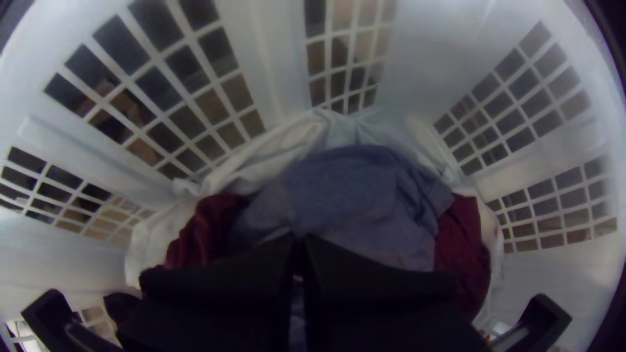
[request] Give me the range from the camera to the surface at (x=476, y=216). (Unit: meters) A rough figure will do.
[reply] 0.19
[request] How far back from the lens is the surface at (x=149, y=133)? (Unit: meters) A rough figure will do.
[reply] 0.13
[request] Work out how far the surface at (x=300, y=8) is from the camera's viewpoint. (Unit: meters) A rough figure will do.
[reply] 0.11
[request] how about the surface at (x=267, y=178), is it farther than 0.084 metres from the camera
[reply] Yes.
